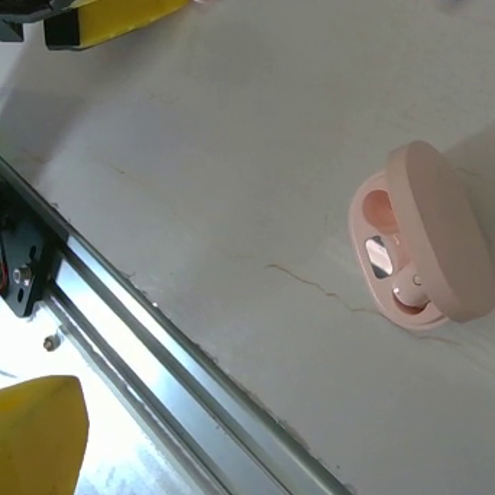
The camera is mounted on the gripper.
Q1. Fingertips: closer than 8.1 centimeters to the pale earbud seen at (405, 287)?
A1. nope

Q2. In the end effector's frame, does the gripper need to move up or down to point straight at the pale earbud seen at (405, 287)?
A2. down

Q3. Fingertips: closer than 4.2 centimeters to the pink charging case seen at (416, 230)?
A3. nope

